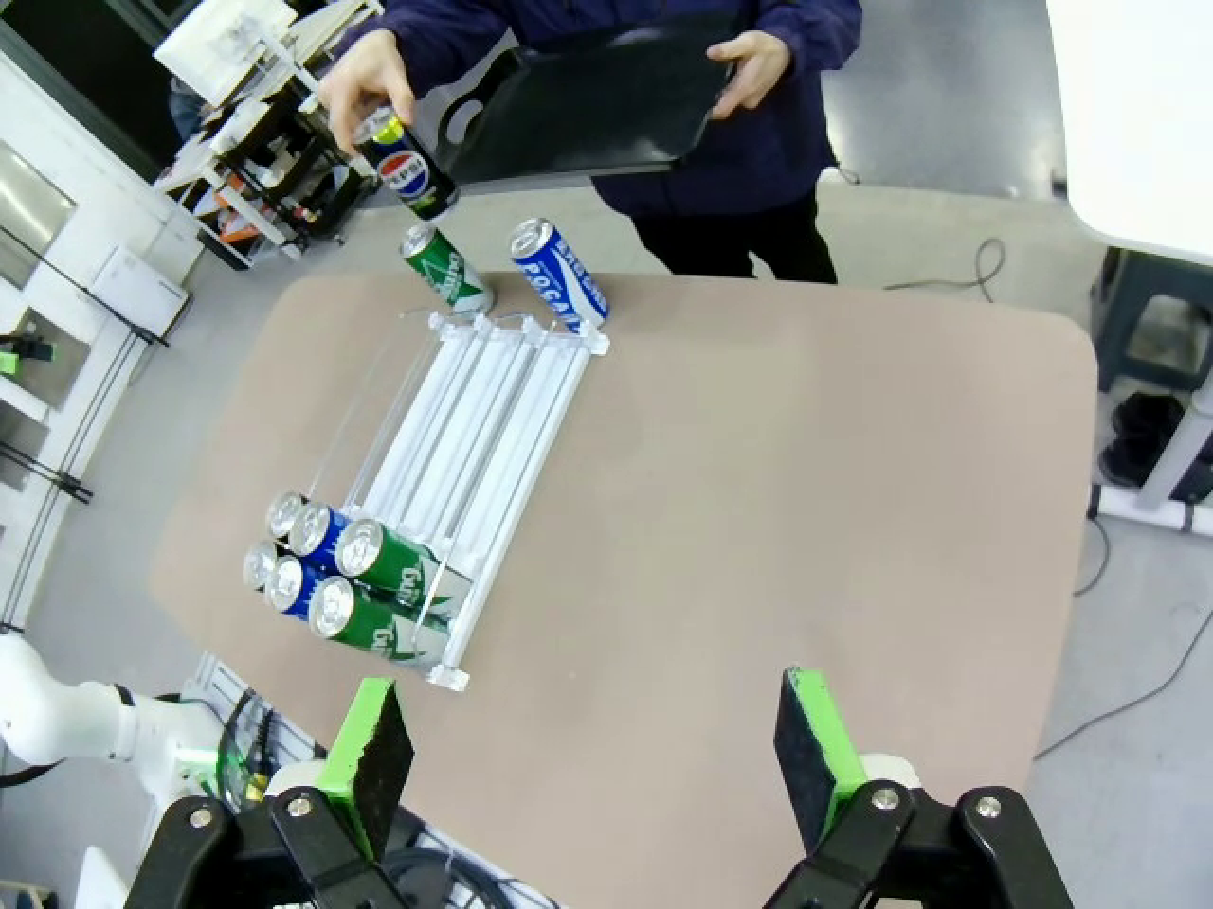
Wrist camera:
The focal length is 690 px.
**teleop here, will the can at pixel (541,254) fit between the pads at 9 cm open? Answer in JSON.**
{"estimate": true}

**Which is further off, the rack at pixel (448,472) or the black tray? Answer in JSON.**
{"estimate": "rack"}

